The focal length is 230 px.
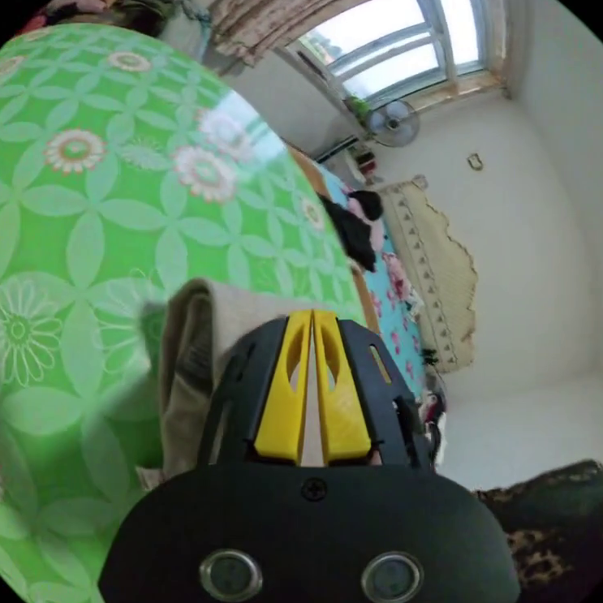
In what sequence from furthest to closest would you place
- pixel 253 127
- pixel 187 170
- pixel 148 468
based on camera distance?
pixel 253 127 > pixel 187 170 > pixel 148 468

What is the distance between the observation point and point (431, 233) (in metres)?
2.84

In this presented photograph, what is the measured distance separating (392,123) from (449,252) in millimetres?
1850

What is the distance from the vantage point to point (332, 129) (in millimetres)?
2546

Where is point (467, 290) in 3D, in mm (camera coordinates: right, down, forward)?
(2318, -178, 2696)

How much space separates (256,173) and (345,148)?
112.18 inches

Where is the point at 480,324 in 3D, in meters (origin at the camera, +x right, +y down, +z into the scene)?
(2.576, 0.292, 2.672)

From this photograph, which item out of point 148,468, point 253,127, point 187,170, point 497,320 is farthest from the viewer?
point 497,320

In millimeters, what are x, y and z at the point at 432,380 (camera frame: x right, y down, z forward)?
(1848, 1091, 2778)

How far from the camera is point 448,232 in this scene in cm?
277.7

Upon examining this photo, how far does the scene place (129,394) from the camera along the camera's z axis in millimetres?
181

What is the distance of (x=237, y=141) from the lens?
1.439 feet

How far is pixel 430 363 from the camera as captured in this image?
2.78 metres

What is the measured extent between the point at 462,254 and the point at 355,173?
188.1 cm

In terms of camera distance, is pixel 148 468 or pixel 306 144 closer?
pixel 148 468

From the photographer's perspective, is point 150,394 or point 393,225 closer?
point 150,394

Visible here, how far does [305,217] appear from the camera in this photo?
1.845 feet

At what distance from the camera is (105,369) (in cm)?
16.9

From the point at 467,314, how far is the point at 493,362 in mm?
898

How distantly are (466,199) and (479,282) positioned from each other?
120.3 cm

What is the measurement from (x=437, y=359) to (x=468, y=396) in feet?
3.14

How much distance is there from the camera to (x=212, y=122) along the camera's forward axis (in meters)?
0.39

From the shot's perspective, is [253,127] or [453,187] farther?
[453,187]
